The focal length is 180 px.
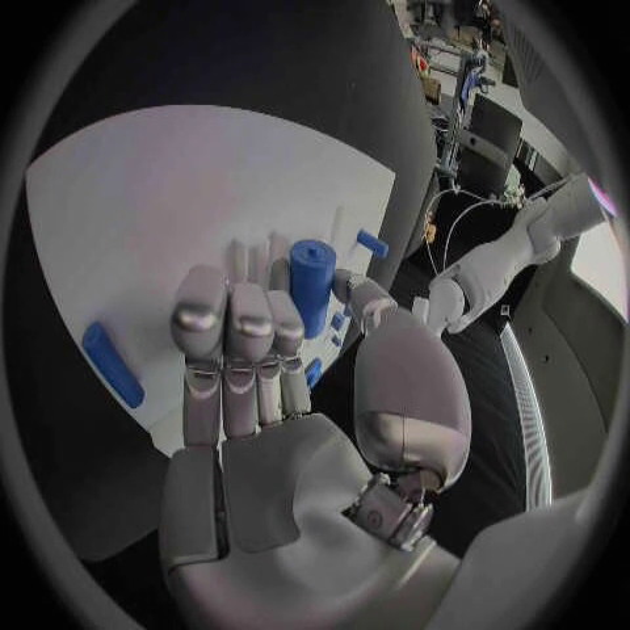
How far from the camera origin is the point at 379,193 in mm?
229

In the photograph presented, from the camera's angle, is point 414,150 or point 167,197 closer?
point 167,197

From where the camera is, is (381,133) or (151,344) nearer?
(151,344)

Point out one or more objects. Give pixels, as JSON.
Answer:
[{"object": "upright blue peg", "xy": [313, 281]}]

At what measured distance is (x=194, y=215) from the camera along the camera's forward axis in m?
0.080

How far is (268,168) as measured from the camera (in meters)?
0.099

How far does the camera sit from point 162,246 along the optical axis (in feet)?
0.236

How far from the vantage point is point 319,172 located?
13.1cm

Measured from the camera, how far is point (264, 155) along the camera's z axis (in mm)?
92

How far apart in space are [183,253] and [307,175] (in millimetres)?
102

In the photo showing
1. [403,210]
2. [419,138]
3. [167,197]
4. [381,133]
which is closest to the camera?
[167,197]

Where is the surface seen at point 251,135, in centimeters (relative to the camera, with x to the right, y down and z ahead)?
(-3.4, -8.3, 8.0)

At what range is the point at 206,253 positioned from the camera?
9.5cm

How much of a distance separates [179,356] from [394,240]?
0.480 m

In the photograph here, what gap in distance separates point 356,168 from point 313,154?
0.071 m

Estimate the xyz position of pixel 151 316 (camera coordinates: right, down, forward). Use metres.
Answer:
(-0.095, 0.001, 0.081)

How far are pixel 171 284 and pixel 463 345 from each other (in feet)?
7.487

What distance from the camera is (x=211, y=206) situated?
8.5 cm
